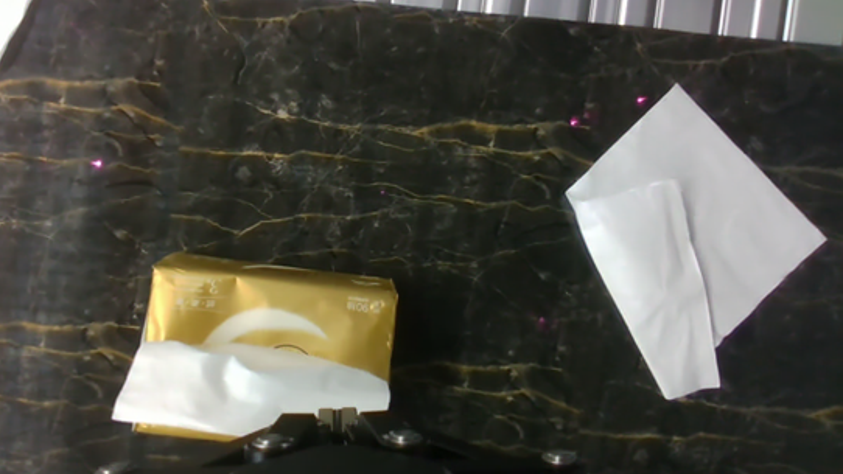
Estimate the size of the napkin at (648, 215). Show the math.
Actual size: about 13.1 cm
Edge pixels: (596, 161), (746, 317)
Size in the image = sqrt((746 - 596)^2 + (317 - 161)^2) = 216 px
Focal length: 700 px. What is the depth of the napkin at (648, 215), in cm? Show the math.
Distance from the camera = focal length * actual size / size in the image = 700 * 13.1 / 216 = 42.5 cm
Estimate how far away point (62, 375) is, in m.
0.429
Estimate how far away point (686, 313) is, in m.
0.426
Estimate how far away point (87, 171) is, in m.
0.423
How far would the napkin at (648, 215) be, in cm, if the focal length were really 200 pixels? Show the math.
Distance from the camera = focal length * actual size / size in the image = 200 * 13.1 / 216 = 12.1 cm
